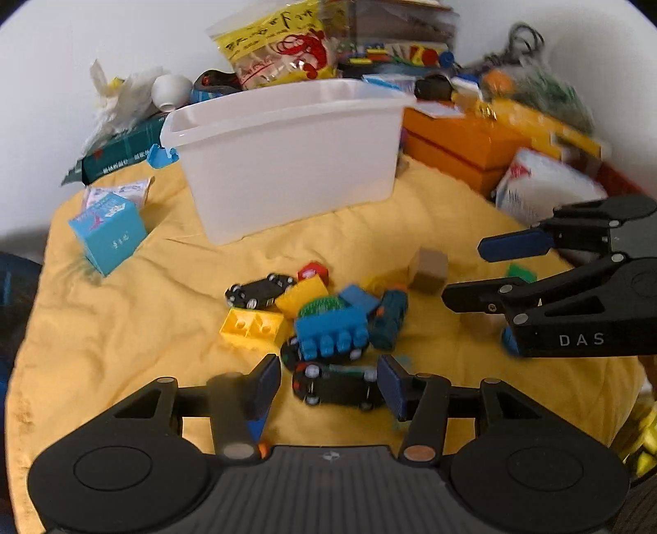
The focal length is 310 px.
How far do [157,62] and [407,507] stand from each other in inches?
32.37

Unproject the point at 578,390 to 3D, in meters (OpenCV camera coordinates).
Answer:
(0.203, 0.080, 0.177)

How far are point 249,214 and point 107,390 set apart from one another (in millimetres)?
218

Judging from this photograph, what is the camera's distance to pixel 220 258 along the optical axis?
29.7cm

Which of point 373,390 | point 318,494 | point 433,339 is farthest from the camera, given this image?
point 433,339

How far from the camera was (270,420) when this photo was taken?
0.617ft

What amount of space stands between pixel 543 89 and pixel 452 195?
27.2 centimetres

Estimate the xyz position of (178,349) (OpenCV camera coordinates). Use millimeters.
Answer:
(-119, 46, 221)

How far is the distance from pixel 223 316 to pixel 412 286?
0.16 m

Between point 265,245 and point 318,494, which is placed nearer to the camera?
point 318,494

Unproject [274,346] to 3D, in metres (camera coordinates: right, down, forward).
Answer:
(-0.037, 0.037, 0.209)

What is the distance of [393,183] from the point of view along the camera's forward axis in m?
0.36

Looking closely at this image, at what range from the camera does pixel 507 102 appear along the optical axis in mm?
374

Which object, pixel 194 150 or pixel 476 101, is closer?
pixel 194 150

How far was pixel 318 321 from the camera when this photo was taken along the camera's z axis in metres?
0.20

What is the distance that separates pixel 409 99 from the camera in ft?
0.88

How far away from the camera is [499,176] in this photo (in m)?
0.37

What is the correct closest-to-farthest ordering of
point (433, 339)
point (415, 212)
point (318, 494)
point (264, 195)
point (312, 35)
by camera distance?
1. point (318, 494)
2. point (433, 339)
3. point (264, 195)
4. point (415, 212)
5. point (312, 35)

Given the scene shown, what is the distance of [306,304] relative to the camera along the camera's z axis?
22.5cm

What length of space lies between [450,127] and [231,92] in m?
0.41

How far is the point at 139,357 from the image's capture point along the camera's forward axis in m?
0.21

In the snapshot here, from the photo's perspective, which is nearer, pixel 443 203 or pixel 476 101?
pixel 443 203

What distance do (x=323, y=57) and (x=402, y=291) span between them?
21.38 inches
